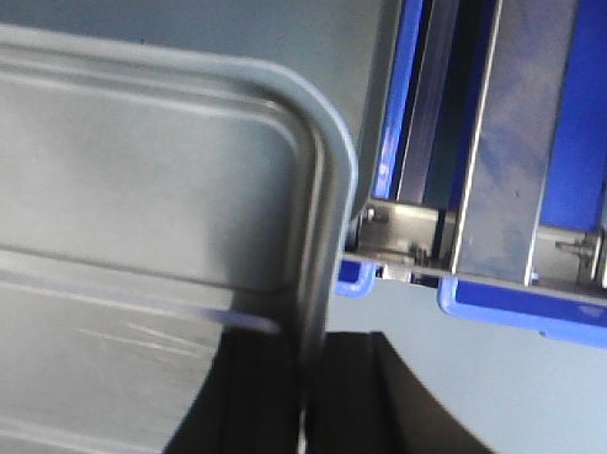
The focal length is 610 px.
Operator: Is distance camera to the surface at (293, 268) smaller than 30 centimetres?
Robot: yes
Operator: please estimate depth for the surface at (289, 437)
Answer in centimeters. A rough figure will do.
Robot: 8 centimetres
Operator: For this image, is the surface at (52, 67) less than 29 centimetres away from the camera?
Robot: yes
